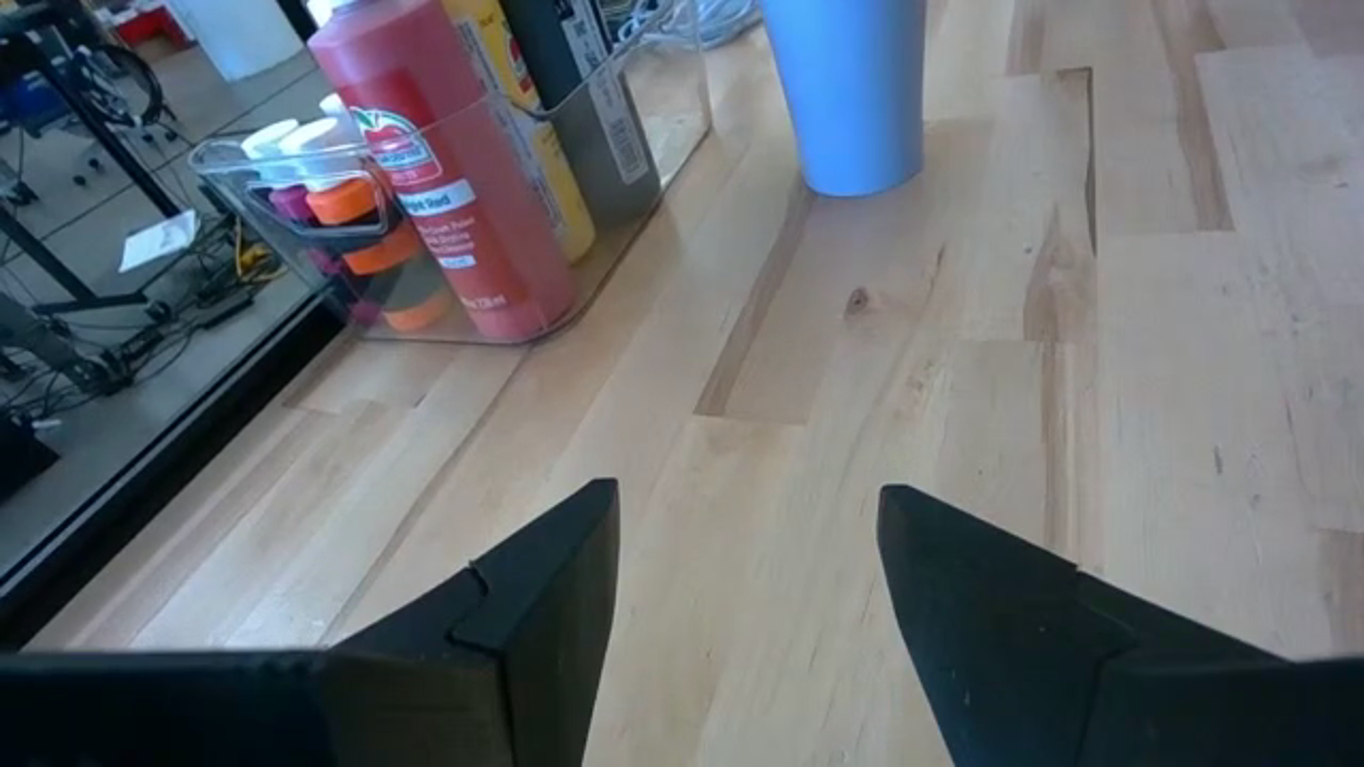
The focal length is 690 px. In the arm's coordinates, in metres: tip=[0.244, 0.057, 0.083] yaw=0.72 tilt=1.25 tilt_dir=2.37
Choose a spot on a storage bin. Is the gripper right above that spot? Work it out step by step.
Storage bin: at (533, 235)
Spot straight below the gripper: (816, 749)
Offset right in the image ≈ -0.086 m
Offset up in the image ≈ 0.196 m
Image right, in the arm's axes = (cos(yaw), sin(yaw)) = (cos(0.72), sin(0.72)) = (0.752, 0.659)
Image up, in the arm's axes = (-sin(yaw), cos(yaw)) = (-0.659, 0.752)
Move = offset right * image right + offset up * image up = -0.086 * (0.752, 0.659) + 0.196 * (-0.659, 0.752) = (-0.194, 0.091) m
Goal = tip + move = (0.244, 0.057) + (-0.194, 0.091) = (0.050, 0.148) m
Length of the move = sqrt((-0.194)^2 + 0.091^2) = 0.214 m
Lined up (within 0.02 m)? 0.214 >= 0.02, so no
